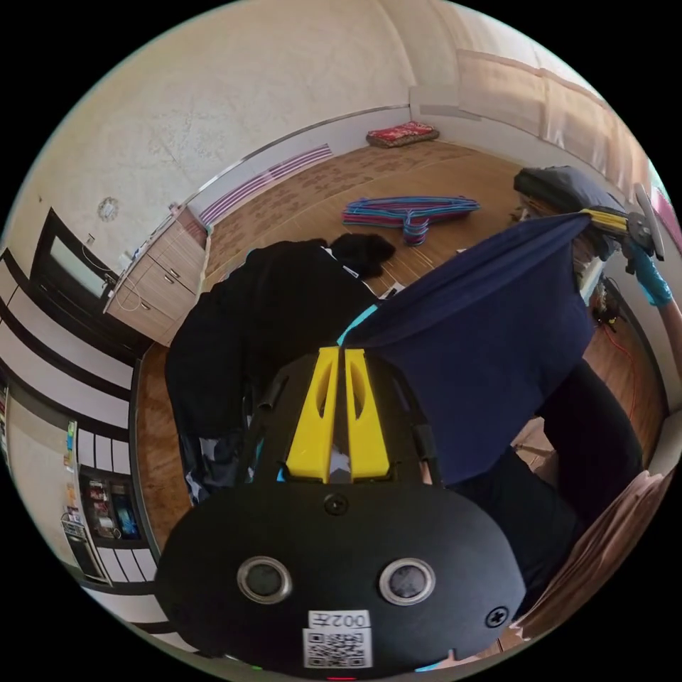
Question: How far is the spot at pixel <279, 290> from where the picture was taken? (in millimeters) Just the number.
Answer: 489

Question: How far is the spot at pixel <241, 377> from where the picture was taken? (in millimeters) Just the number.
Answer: 429

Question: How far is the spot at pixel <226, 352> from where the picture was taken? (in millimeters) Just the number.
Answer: 467

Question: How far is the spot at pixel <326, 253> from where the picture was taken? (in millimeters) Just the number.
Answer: 496

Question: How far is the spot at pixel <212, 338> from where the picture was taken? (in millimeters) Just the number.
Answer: 502

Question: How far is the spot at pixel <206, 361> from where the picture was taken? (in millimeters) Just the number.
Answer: 470

